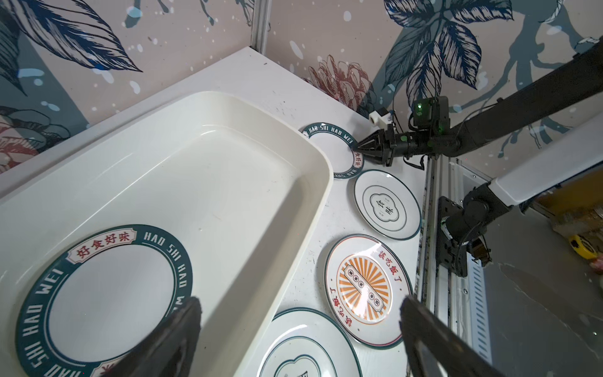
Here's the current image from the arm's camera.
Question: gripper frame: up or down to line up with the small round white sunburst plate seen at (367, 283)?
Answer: down

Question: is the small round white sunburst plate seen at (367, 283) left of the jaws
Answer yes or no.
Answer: no

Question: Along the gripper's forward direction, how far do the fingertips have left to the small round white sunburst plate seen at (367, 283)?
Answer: 220 mm

